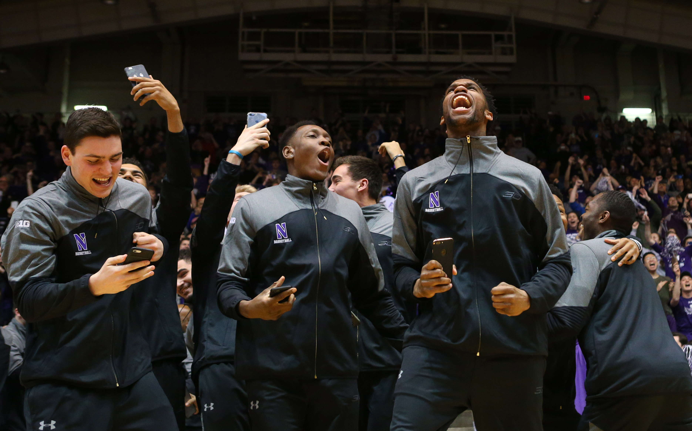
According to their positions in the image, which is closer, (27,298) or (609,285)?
(27,298)

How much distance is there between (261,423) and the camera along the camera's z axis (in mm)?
2805

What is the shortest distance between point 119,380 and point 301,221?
3.51ft

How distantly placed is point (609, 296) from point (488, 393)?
4.16 feet

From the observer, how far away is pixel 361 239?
3.27 m

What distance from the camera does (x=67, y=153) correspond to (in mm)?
2920

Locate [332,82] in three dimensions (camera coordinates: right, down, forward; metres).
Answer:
(-0.38, -3.67, 17.80)

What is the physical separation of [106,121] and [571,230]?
795cm

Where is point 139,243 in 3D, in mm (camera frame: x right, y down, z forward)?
(-881, 121, 2752)

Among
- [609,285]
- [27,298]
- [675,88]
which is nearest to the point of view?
[27,298]

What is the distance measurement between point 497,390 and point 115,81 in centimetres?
1937

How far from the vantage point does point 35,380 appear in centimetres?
268

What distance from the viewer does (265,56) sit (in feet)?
54.4

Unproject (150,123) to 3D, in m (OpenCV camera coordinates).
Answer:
(-5.11, -2.41, 16.86)

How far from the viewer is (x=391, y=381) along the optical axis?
3893 millimetres

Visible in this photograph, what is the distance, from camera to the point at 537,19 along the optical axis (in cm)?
1762

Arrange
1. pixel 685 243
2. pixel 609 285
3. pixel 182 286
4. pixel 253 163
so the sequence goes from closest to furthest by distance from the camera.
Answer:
pixel 609 285
pixel 182 286
pixel 685 243
pixel 253 163

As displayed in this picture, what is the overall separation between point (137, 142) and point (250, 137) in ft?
42.1

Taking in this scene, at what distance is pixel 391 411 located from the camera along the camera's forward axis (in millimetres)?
3824

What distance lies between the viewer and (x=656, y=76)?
2055 cm

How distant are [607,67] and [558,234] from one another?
19.8 metres

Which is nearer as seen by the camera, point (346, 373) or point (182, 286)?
point (346, 373)
